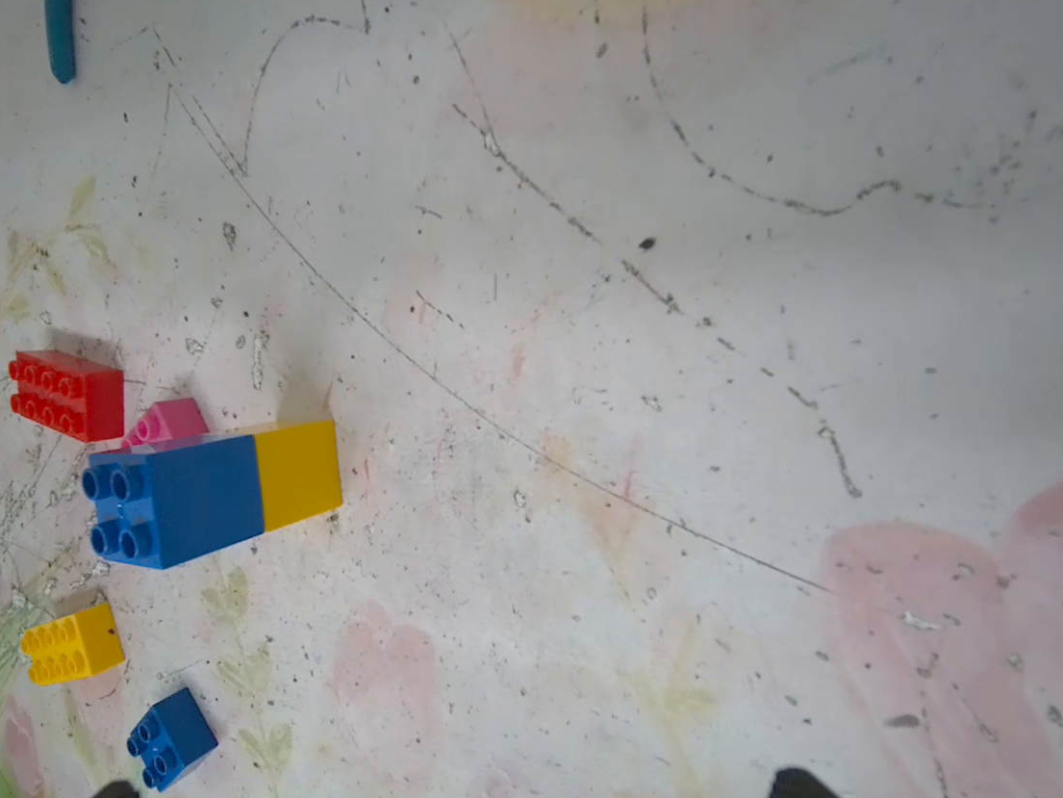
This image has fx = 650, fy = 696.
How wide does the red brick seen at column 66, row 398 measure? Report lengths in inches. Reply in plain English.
My estimate is 1.3 inches.
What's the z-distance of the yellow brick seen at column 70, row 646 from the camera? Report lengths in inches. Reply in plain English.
I'd say 13.5 inches.
